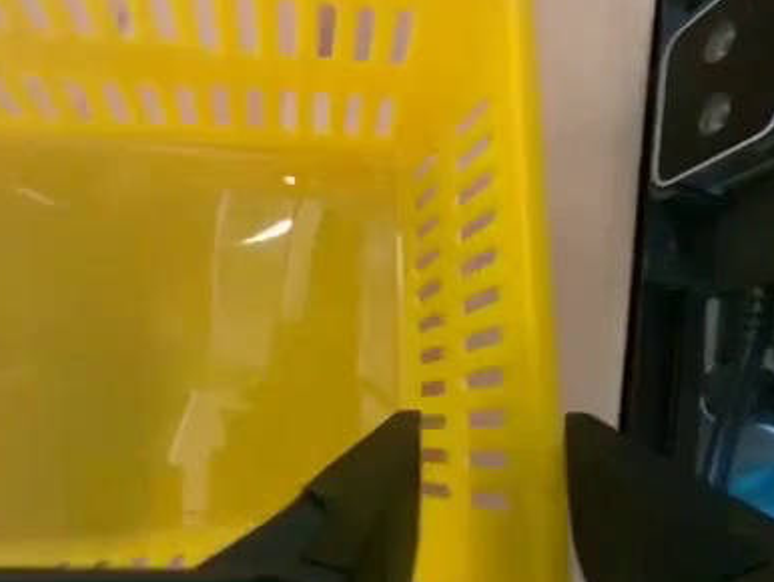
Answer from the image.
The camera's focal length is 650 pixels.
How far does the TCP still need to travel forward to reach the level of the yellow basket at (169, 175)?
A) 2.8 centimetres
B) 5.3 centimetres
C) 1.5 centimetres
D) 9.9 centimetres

B)

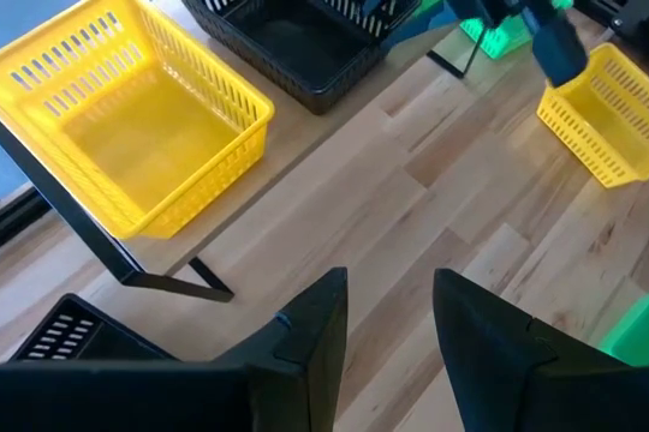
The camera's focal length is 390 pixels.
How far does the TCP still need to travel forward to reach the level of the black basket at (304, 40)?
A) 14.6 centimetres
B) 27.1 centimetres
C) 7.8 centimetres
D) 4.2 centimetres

B)

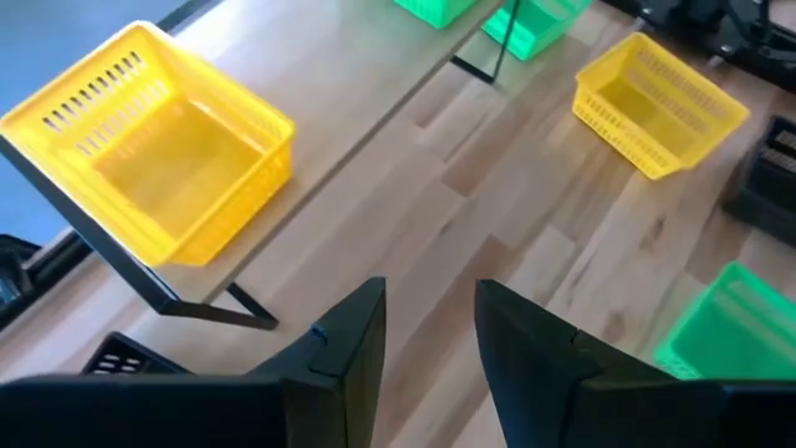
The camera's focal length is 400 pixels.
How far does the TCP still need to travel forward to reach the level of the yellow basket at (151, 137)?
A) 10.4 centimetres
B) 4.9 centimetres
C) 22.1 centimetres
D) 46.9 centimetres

C)

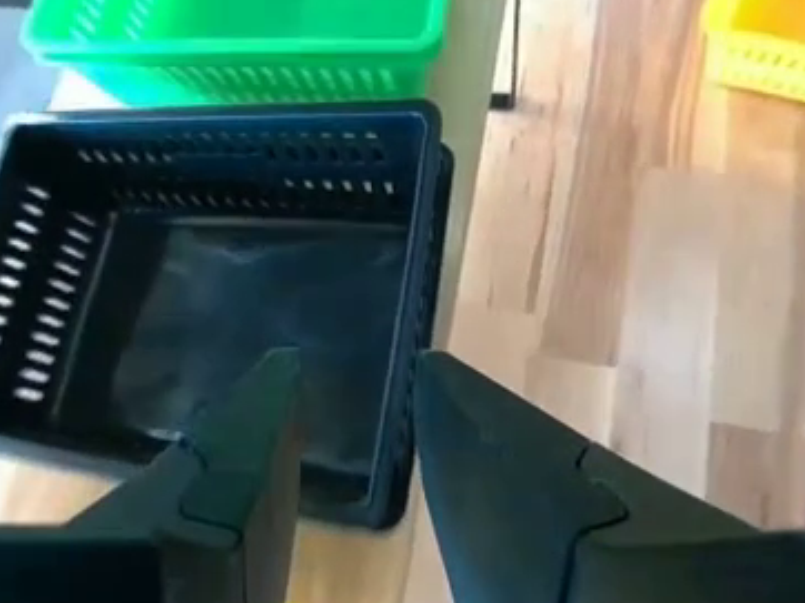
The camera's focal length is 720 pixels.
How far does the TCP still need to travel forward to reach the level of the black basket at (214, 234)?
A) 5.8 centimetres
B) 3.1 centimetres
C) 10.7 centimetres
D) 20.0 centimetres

D)

